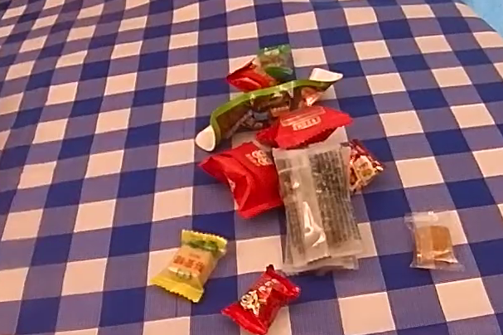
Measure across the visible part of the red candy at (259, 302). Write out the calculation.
Real size ~ 3.7 cm
Edge pixels: (240, 325), (285, 275)
Size in pixels = sqrt((285 - 240)**2 + (325 - 275)**2) = 67 px
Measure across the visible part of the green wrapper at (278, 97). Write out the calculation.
Real size ~ 11.3 cm
Edge pixels: (196, 136), (332, 72)
Size in pixels = sqrt((332 - 196)**2 + (136 - 72)**2) = 150 px
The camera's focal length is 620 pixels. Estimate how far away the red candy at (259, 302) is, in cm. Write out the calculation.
Depth = focal length * real size / size in pixels = 620 * 3.7 / 67 = 34.2 cm
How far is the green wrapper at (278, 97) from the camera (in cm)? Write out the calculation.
Depth = focal length * real size / size in pixels = 620 * 11.3 / 150 = 46.7 cm
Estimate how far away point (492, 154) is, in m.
0.42
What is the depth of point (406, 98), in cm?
47.5
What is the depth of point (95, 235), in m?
0.40
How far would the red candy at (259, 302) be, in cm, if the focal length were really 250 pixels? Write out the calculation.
Depth = focal length * real size / size in pixels = 250 * 3.7 / 67 = 13.8 cm
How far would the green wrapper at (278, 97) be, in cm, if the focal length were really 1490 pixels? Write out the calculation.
Depth = focal length * real size / size in pixels = 1490 * 11.3 / 150 = 112.2 cm
